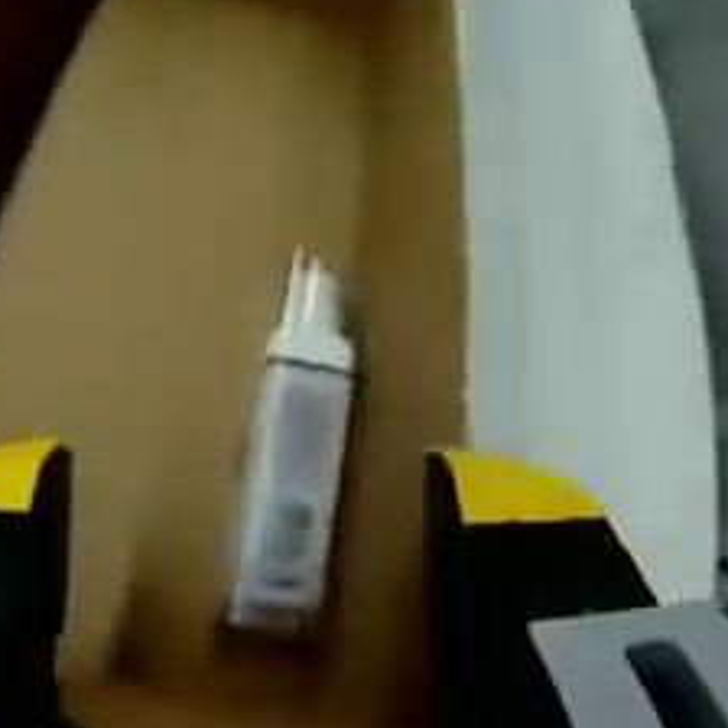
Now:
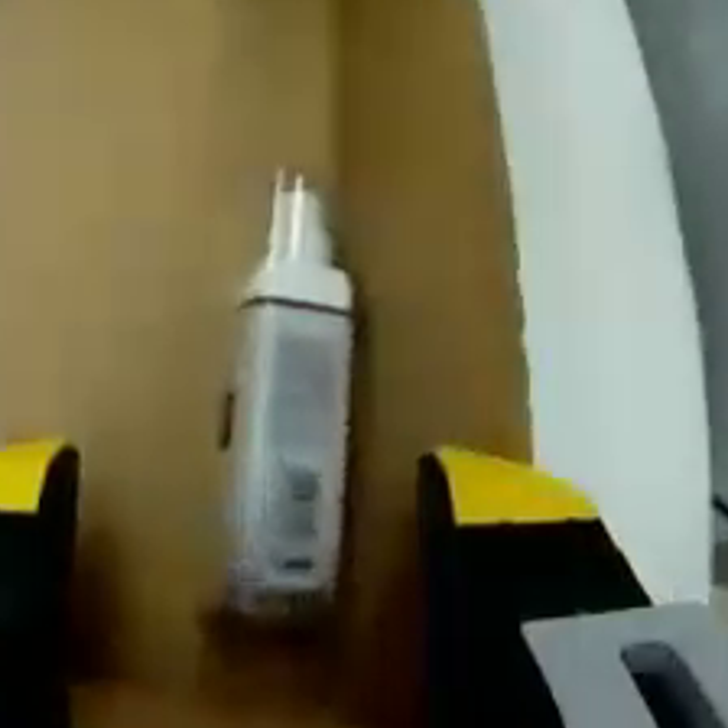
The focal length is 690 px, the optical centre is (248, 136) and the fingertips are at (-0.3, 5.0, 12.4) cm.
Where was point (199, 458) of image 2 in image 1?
[216, 487]
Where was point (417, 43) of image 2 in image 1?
[421, 136]
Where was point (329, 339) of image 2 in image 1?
[331, 395]
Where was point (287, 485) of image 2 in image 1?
[284, 516]
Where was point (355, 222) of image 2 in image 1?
[364, 296]
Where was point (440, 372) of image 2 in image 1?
[411, 423]
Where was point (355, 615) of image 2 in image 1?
[348, 625]
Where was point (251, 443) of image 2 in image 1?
[257, 479]
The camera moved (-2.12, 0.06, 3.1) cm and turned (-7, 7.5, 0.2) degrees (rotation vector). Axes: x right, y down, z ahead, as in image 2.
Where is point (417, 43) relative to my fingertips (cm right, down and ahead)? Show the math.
Same point in image 1: (421, 136)
Lens distortion: small
Corrected for the turn = (421, 136) rotated by (7, -7.5, -0.2) degrees = (328, 52)
Shift in x = 328 - 417 = -89 px
Pixels from centre = 328 - 248 = 80 px
Depth = (focal length × move right - pixels from centre × move ahead) / shift = (690 × (-2.12) - 80 × 3.1) / (-89) = (-1462.8 - 248) / (-89) = -1710.8 / (-89) = 19.2 cm
Right of the camera = (x - centre x) × depth / focal length = (417 - 248) × 19.2 / 690 = 4.7 cm
Down from the camera = (y - centre y) × depth / focal length = (43 - 136) × 19.2 / 690 = -2.6 cm
Offset = (right, down, depth) - fingertips = (4.7, -2.6, 19.2) - (-0.3, 5.0, 12.4) = (5.0, -7.6, 6.8) cm
If I closed now, would that point be between the fingertips? no
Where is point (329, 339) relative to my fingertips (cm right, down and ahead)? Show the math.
Same point in image 1: (331, 395)
Lens distortion: large, but it has little effect on this depth
Corrected for the turn = (331, 395) rotated by (7, -7.5, -0.2) degrees = (240, 301)
Shift in x = 240 - 329 = -89 px
Pixels from centre = 240 - 248 = -8 px
Depth = (focal length × move right - pixels from centre × move ahead) / shift = (690 × (-2.12) - (-8) × 3.1) / (-89) = (-1462.8 - (-24.8)) / (-89) = -1438 / (-89) = 16.2 cm
Right of the camera ≈ 2.0 cm
Down from the camera ≈ 4.9 cm
Offset = (right, down, depth) - fingertips = (2.0, 4.9, 16.2) - (-0.3, 5.0, 12.4) = (2.3, -0.1, 3.8) cm
If I closed now, would that point be between the fingertips? no
